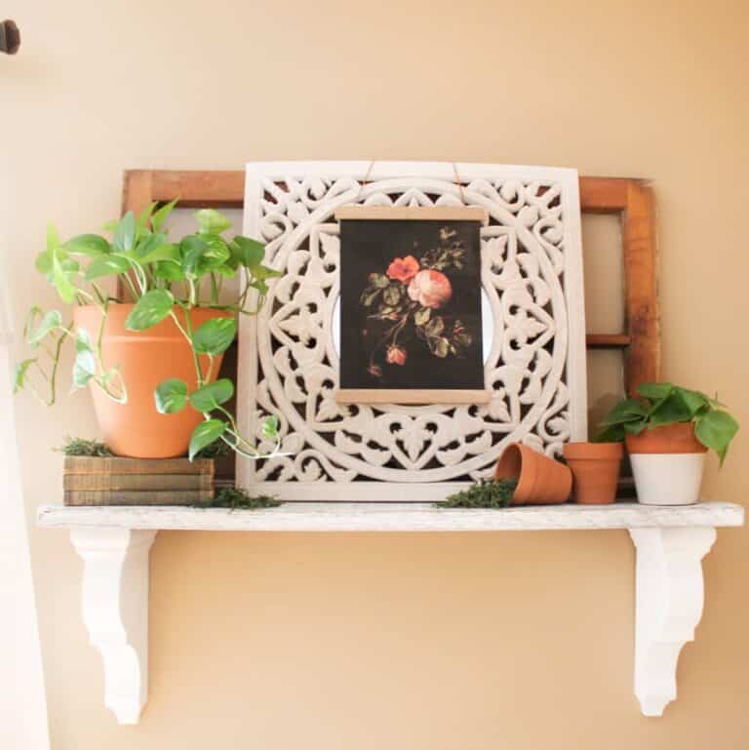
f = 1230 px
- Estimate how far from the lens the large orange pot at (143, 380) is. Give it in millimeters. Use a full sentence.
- The z-distance from the camera to the large orange pot at (143, 380) is 1593 mm.
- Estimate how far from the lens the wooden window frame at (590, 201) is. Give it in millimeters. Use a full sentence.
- The z-distance from the camera to the wooden window frame at (590, 201) is 1798 mm.
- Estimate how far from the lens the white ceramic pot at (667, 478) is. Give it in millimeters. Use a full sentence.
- The z-distance from the camera to the white ceramic pot at (667, 478) is 1623 mm.
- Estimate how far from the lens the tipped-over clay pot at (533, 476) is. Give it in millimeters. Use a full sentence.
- The z-distance from the camera to the tipped-over clay pot at (533, 476) is 1602 mm.
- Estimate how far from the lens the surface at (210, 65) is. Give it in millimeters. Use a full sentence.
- The z-distance from the camera to the surface at (210, 65) is 1816 mm.
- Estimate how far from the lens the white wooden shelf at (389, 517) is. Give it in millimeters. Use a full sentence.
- The z-distance from the camera to the white wooden shelf at (389, 517) is 1549 mm.
